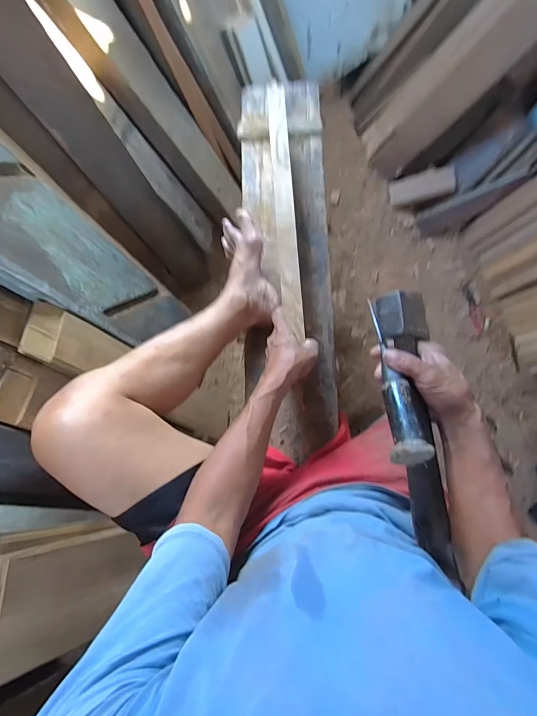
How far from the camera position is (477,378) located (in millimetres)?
1305

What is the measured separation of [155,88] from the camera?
3.075ft

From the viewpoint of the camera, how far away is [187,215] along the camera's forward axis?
46.30 inches

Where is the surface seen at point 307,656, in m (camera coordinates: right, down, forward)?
(0.027, 0.209, 0.255)

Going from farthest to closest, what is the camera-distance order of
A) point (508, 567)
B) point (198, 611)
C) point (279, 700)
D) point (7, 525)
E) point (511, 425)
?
1. point (511, 425)
2. point (7, 525)
3. point (508, 567)
4. point (198, 611)
5. point (279, 700)

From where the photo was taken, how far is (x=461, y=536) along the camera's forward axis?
44.4cm

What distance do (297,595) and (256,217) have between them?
0.708 metres

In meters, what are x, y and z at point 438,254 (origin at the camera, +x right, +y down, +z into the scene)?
(0.652, -0.396, 1.396)

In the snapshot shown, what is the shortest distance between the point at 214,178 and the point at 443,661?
1.194 meters

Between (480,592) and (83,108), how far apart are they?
103.6 centimetres

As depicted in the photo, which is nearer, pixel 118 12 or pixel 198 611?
pixel 198 611

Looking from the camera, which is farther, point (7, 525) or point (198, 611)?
point (7, 525)

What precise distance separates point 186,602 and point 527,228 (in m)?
1.410

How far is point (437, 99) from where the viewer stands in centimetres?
116.2

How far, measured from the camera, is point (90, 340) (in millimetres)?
741

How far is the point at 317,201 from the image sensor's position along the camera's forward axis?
2.620 ft

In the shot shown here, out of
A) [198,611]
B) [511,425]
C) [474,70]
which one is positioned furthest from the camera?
[511,425]

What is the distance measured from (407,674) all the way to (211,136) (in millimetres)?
1239

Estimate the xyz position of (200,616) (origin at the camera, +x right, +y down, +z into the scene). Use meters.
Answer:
(-0.057, 0.218, 0.307)

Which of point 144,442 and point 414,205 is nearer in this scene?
point 144,442

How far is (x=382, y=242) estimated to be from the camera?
1402mm

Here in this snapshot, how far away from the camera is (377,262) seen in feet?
4.563

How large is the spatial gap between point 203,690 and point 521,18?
58.41 inches
